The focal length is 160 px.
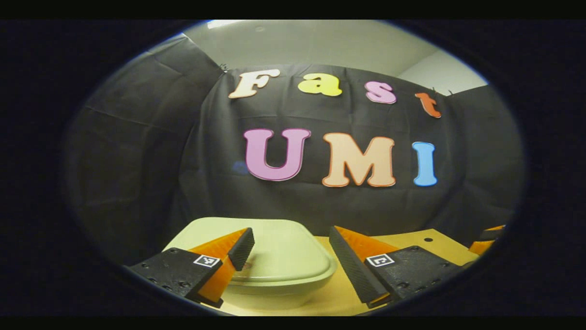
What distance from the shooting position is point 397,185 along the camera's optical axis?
0.591 meters

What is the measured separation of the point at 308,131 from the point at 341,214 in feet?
1.485

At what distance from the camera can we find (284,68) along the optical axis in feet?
2.675

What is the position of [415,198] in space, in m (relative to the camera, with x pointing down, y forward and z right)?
(0.187, 0.576, 0.624)

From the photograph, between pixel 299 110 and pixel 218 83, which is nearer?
pixel 299 110

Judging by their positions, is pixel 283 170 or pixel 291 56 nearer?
pixel 283 170

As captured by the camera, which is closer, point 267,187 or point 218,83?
point 267,187

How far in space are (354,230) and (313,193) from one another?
0.297 meters

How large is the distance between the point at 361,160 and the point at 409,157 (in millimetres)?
271

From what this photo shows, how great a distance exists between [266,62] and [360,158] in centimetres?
107.2

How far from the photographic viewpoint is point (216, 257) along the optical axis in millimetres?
79

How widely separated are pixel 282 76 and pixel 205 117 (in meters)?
0.536

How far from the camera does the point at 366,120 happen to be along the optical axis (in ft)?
2.125

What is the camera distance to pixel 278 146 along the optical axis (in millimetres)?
679

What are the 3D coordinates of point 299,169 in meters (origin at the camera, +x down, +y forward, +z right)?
(0.024, 0.658, 0.028)

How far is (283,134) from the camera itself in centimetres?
67.0

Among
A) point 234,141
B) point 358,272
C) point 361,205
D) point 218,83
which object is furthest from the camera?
point 218,83

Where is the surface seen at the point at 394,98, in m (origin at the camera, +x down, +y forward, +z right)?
(-0.448, 0.668, 0.590)

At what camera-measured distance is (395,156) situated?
59.7 cm

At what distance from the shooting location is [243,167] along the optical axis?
27.84 inches

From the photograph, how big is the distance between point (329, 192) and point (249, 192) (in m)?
0.375

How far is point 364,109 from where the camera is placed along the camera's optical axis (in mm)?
665

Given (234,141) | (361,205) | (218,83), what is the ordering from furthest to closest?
(218,83)
(234,141)
(361,205)
